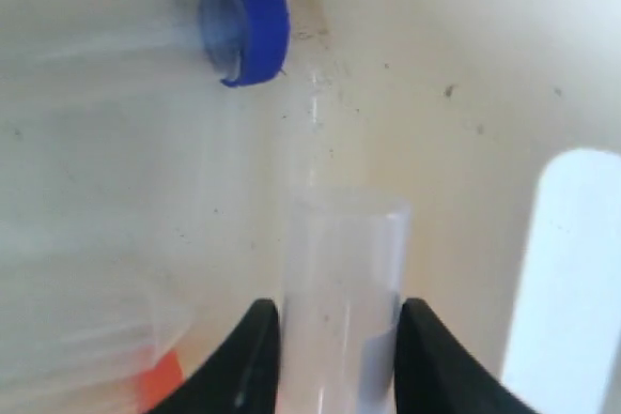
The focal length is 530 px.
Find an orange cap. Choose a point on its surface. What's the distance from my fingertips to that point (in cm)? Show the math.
Where the fingertips would meet: at (338, 338), depth ≈ 12.0 cm
Orange cap: at (162, 381), depth ≈ 18.0 cm
Forward = object depth − fingertip depth = 18.0 − 12.0 = 6.0 cm
Right of the fingertips ≈ -5.9 cm
Down from the fingertips ≈ 3.0 cm
Straight-line distance = √(forward² + right² + down²) = √(6.0² + (-5.9)² + 3.0²) = 8.9 cm
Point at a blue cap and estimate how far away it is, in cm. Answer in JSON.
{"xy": [251, 23], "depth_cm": 14.8}
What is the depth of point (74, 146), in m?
0.150
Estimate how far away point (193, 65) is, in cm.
15.9
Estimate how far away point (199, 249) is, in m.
0.179
